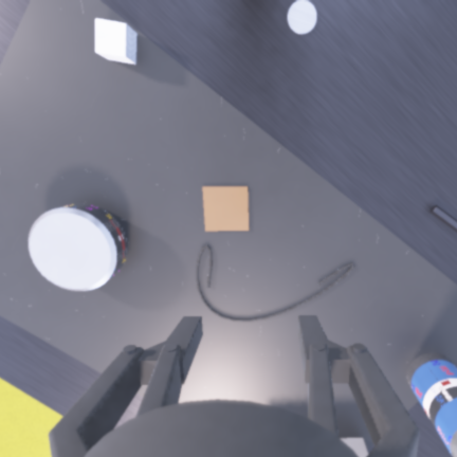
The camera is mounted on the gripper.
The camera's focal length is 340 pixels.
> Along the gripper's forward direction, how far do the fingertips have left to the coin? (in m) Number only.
0.204
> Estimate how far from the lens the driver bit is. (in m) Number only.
0.349
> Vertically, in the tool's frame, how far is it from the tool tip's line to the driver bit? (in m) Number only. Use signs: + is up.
+0.008
